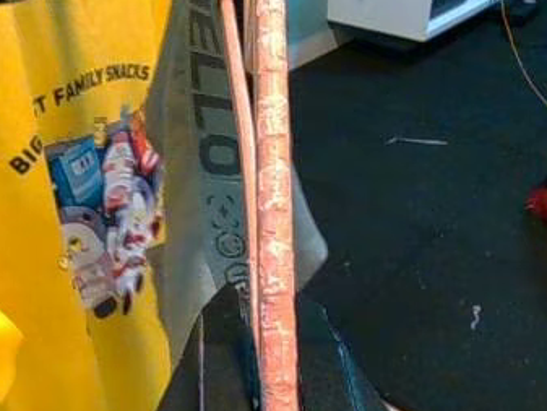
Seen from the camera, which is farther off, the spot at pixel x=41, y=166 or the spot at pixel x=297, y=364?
Between the spot at pixel x=41, y=166 and the spot at pixel x=297, y=364, the object deeper in the scene is the spot at pixel x=41, y=166.
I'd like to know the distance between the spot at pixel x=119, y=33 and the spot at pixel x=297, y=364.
The spot at pixel x=119, y=33 and the spot at pixel x=297, y=364 are 459 mm apart.
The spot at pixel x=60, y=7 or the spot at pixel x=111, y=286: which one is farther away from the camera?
Of the spot at pixel x=60, y=7 and the spot at pixel x=111, y=286, the one with the larger depth is the spot at pixel x=111, y=286.
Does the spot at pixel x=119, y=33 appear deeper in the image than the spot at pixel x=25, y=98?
Yes.
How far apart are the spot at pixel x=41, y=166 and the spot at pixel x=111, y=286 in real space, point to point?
As the crow flies, the spot at pixel x=41, y=166 to the spot at pixel x=111, y=286 is 160 mm.
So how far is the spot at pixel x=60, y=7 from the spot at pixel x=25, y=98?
The direct distance between the spot at pixel x=60, y=7 and the spot at pixel x=25, y=98 works out to 87 mm.
